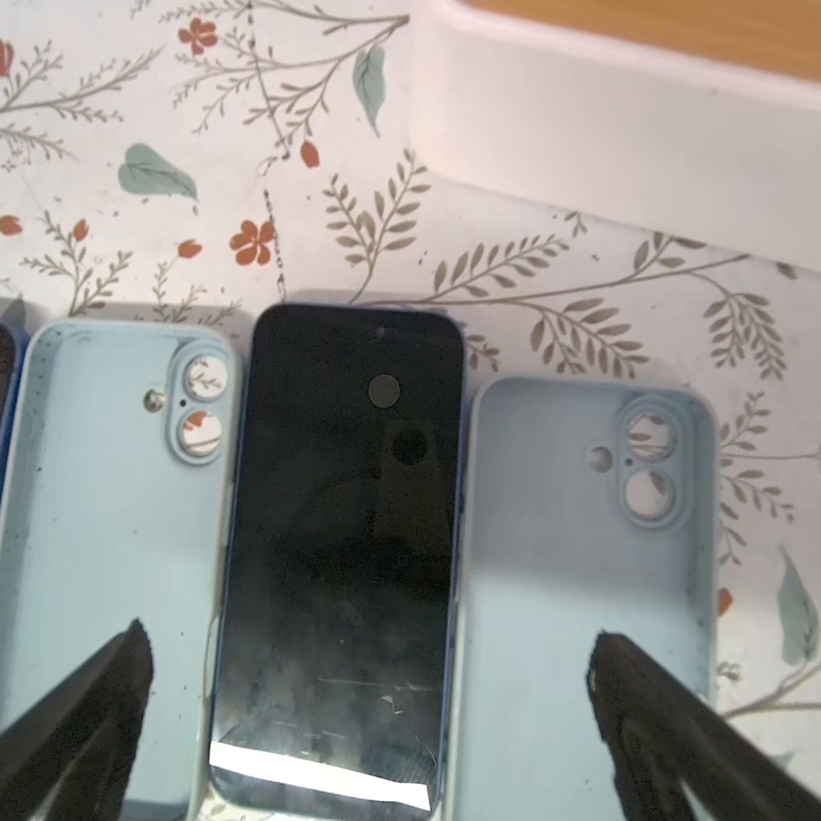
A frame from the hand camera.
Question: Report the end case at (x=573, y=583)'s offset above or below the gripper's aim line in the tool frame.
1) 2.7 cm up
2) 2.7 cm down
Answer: 2

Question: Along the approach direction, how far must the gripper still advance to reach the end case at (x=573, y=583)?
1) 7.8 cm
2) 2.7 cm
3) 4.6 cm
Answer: 3

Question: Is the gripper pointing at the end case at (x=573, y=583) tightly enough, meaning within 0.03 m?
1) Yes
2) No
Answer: 2

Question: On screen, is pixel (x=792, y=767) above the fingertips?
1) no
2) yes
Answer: 1

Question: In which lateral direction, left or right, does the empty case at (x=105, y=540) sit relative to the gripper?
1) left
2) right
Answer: 1

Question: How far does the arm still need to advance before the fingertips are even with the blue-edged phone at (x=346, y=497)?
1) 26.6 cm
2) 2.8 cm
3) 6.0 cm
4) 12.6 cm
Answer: 3

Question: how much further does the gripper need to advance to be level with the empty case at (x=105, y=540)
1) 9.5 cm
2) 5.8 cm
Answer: 2

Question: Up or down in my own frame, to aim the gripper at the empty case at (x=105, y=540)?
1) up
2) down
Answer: 2

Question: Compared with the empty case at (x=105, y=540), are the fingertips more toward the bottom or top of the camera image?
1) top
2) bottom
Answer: 2

